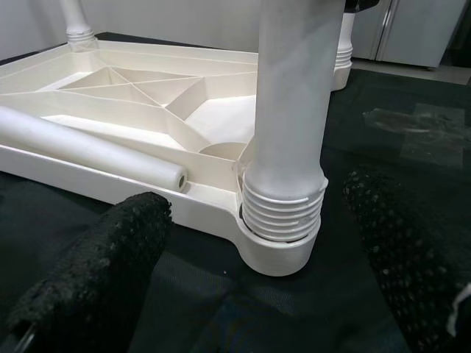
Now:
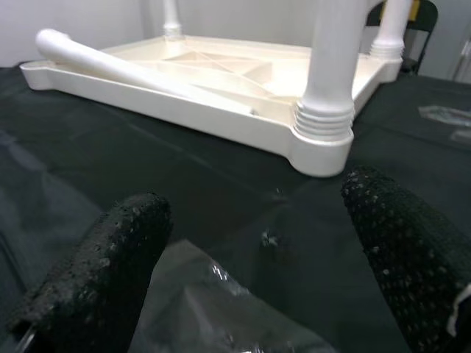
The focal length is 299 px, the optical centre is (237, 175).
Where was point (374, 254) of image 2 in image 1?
on the gripper
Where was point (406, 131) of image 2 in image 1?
[357, 149]
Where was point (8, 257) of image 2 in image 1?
out of view
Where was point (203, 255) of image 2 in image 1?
out of view
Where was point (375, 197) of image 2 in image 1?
on the gripper
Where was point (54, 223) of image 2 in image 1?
out of view
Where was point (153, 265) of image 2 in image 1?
on the gripper
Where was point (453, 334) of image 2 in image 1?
on the gripper
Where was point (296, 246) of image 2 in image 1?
out of view
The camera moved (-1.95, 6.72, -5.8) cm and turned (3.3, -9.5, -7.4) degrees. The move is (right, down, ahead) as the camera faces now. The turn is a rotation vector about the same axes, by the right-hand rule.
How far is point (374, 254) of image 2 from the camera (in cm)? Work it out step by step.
Match in image 1: it moves with the camera, so can't triangulate
Estimated depth ≈ 8.1 cm
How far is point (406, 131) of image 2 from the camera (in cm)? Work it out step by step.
Match in image 1: (357, 149)
Lens distortion: small
Corrected for the turn = (357, 149) rotated by (-3.3, 9.5, 7.4) degrees = (420, 185)
Parallax in y = 185 - 131 = 54 px
Pixels from centre = 185 - 175 = 10 px
Depth = (focal length · move down - pixels from centre · move ahead) / parallax = (299 · 6.72 - 10 · (-5.8)) / 54 = (2009.28 - (-58)) / 54 = 2067.28 / 54 = 38.3 cm
